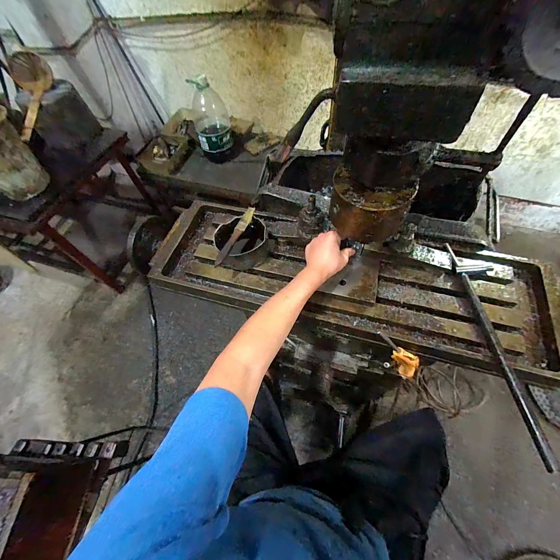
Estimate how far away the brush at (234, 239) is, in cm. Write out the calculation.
Edge pixels: (254, 206), (215, 266)
Real size parallel to the image plane ≈ 14.4 cm
Size in the image = √((254 − 215)² + (266 − 206)²) = 72 px
Focal length ≈ 260 px
Depth = focal length × real size ÷ size in the image = 260 × 14.4 ÷ 72 = 52.0 cm
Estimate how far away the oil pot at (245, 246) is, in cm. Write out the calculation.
Edge pixels: (213, 243), (268, 243)
Real size parallel to the image plane ≈ 11.8 cm
Size in the image = 268 − 213 = 55 px
Depth = focal length × real size ÷ size in the image = 260 × 11.8 ÷ 55 = 55.8 cm
